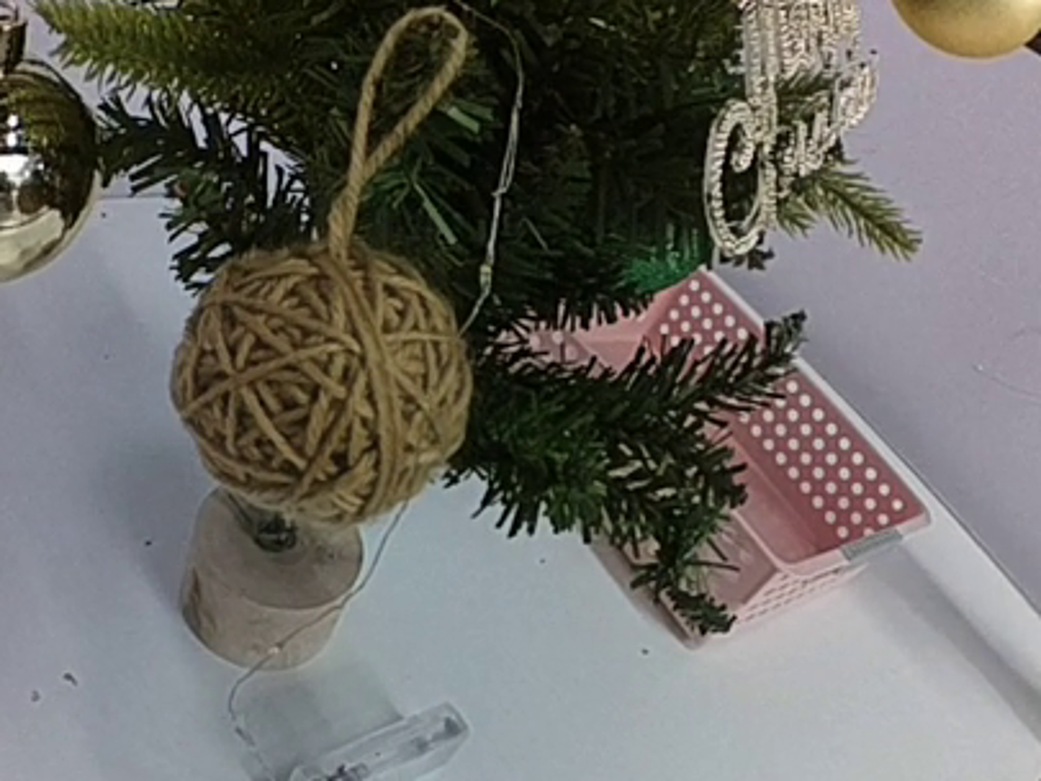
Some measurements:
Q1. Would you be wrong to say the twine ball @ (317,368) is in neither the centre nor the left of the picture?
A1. yes

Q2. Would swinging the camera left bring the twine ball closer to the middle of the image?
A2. yes

